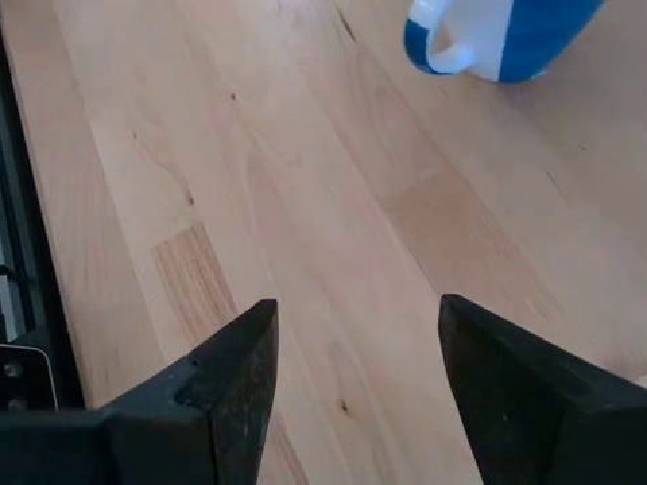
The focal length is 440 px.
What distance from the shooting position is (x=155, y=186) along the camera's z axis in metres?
0.268

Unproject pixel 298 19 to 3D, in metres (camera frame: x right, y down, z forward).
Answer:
(-0.017, -0.151, 0.296)

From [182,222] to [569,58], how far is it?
0.795 feet

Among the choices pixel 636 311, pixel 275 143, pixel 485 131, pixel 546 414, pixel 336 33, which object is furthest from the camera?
pixel 336 33

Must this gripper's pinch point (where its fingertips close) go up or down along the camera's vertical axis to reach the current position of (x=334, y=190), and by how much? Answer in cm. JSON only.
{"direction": "up", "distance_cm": 4.8}

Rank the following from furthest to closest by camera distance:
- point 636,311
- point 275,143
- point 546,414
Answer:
point 275,143 → point 636,311 → point 546,414

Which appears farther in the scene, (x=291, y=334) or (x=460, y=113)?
(x=460, y=113)

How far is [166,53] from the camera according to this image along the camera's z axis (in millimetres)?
307

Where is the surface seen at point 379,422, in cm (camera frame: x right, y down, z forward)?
(2.6, 8.3, 20.1)

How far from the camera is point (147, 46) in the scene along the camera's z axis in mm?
312

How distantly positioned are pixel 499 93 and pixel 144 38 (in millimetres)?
248

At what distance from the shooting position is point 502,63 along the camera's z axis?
0.731 ft

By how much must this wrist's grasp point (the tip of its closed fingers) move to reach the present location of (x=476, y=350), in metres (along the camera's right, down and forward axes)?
(0.021, 0.002, -0.023)

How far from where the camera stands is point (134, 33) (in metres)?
0.320

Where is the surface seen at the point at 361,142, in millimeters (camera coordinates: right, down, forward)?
(22, -58, 254)

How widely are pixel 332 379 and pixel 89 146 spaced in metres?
0.222

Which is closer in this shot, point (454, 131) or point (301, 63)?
point (454, 131)

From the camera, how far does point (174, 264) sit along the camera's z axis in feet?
0.812

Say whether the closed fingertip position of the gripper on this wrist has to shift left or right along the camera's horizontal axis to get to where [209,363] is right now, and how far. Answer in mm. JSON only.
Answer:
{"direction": "left", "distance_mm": 27}

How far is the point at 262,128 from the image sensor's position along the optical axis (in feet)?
0.885

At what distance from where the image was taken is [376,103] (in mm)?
262

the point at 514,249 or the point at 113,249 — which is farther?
the point at 113,249

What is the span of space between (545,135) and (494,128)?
1.04 inches

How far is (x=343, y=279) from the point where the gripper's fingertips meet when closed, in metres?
0.118

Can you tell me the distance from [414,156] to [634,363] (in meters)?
0.143

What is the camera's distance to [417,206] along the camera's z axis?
0.234m

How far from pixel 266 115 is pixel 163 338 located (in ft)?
0.478
